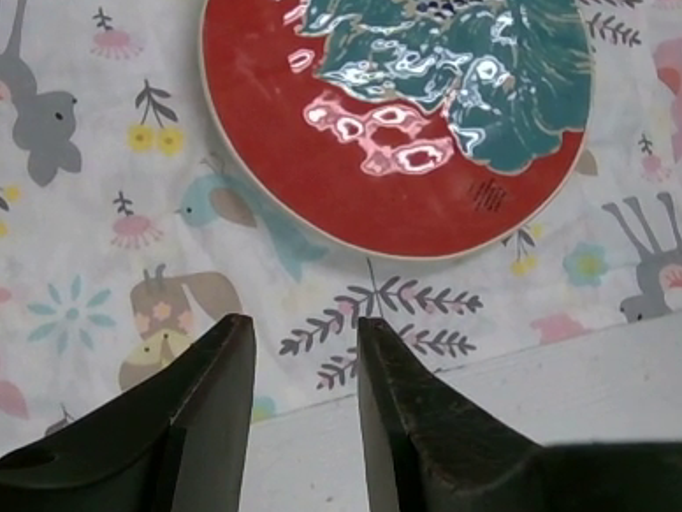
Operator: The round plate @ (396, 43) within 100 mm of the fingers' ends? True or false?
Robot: false
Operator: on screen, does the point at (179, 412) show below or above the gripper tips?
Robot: below
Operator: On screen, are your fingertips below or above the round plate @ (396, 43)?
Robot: below
